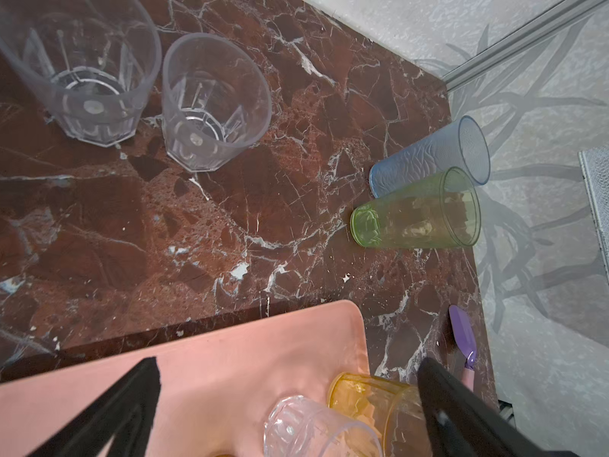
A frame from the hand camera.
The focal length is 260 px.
Q: Depth estimate for the spot at pixel (119, 391), please. Round it.
A: The spot at pixel (119, 391) sits about 7 centimetres away.
Q: What's the straight distance from the spot at pixel (279, 411) over to the spot at pixel (248, 355)? Round it.
A: I'd say 7 centimetres.
Q: Guess how far the spot at pixel (268, 229) is from the lens. Round it.
A: About 30 centimetres from the camera.
